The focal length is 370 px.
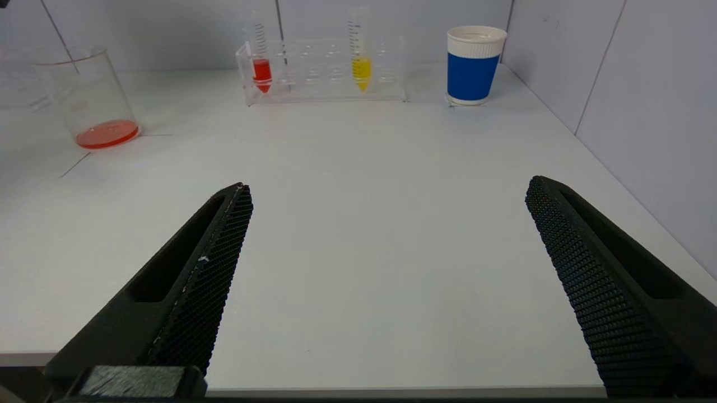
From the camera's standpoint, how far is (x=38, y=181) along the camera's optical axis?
1.312 feet

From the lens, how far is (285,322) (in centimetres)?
25.2

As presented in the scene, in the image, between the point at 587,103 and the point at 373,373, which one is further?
the point at 587,103

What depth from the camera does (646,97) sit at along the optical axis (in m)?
0.33

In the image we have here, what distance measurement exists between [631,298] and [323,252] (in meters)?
0.24

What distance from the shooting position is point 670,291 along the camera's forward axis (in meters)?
0.08

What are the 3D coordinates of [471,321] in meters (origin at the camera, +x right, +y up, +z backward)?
(0.075, -0.079, -0.248)

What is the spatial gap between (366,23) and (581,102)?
0.38 m

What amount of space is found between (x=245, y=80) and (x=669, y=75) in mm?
495

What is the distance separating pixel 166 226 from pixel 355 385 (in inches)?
9.02

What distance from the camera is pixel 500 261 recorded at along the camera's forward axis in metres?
0.29

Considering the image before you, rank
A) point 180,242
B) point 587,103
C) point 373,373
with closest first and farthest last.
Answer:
1. point 180,242
2. point 373,373
3. point 587,103

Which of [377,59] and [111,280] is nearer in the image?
[111,280]

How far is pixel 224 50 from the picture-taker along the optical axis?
0.67 metres

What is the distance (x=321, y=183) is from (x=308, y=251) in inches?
3.86

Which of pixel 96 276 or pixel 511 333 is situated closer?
pixel 511 333

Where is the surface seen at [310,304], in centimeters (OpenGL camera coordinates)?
(-3.7, -7.1, -26.4)

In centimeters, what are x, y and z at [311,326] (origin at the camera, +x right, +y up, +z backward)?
(-3.4, -8.2, -24.9)

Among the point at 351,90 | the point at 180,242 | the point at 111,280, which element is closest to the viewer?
the point at 180,242

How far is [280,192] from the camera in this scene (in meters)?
0.37

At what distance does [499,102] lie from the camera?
1.742ft

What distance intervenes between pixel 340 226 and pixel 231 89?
1.302 feet

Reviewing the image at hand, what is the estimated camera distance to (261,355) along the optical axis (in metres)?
0.23
